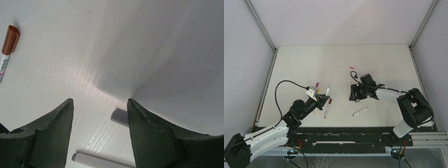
Between the small grey cap seen at column 120, row 116 and the white-grey pen seen at column 99, row 161, the distance is 75 mm.
Between the spot at column 136, row 79 and the spot at column 59, row 59, the distance is 95 mm.
Between the spot at column 14, row 27 and the spot at column 42, row 34, the distance is 46 mm.
Between the spot at column 22, row 79 and the spot at column 63, row 51, the distance is 92 mm.
The distance from the camera to the white-grey pen seen at column 99, row 161 is 195 mm.
The camera sees the small grey cap seen at column 120, row 116 at a depth of 165 mm.
Seen from the camera, the spot at column 42, row 34 lies at a depth of 177 mm.
